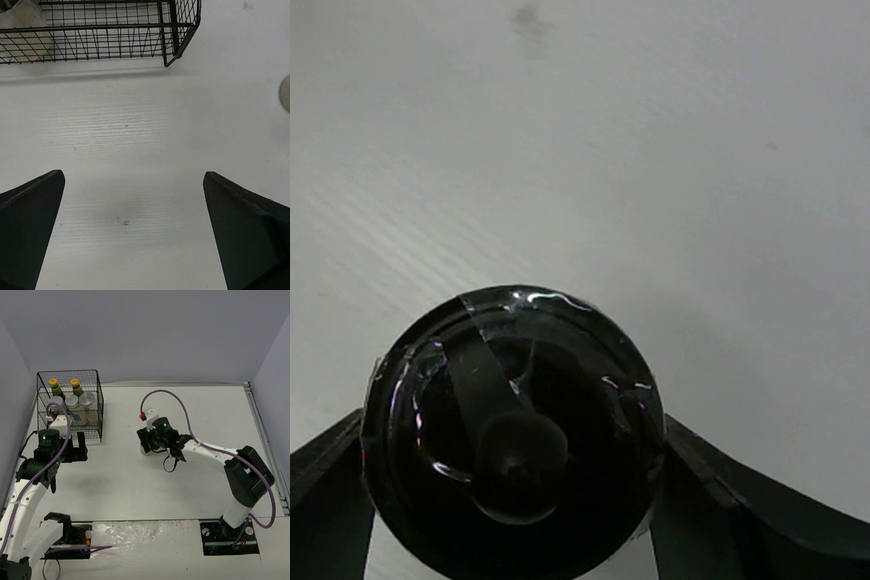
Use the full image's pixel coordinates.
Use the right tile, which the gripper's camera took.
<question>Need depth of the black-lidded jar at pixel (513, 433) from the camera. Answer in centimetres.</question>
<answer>10.7</answer>
